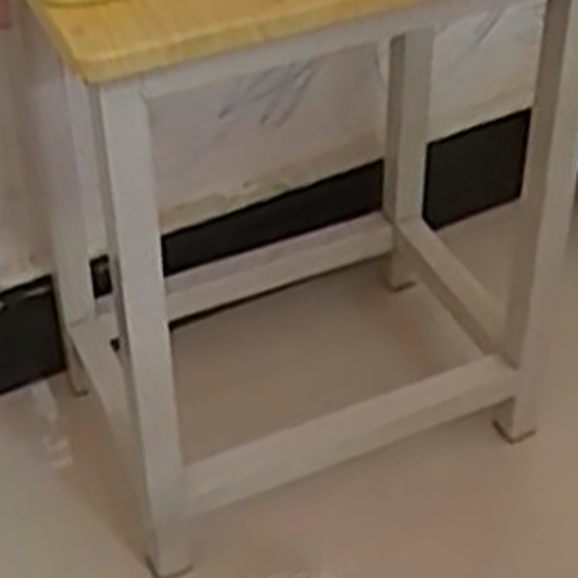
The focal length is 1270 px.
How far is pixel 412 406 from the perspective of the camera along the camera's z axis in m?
0.913

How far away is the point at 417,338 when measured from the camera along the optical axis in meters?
1.117

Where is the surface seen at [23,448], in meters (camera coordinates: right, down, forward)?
(-0.208, 0.123, 1.013)

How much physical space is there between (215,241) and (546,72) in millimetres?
357

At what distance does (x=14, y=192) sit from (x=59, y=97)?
10.3 cm

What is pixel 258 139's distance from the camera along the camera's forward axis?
1.015 m

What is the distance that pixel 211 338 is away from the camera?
107.5 cm

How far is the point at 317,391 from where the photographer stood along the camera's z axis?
1091 millimetres

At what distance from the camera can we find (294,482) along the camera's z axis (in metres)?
0.896

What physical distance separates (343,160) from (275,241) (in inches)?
3.51

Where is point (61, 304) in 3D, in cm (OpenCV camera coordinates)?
(-17.6, 1.1, 98.8)

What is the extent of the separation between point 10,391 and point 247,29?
1.665ft

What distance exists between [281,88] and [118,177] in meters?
0.330

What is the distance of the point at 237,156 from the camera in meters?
1.016

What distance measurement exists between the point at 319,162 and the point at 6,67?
0.961ft

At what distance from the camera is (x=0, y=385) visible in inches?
40.59

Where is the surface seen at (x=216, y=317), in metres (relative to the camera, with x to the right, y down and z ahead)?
(-0.060, 0.023, 1.067)

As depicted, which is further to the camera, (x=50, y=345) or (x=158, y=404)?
(x=50, y=345)

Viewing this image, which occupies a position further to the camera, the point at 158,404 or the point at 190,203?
the point at 190,203

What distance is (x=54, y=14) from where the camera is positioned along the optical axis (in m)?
0.633
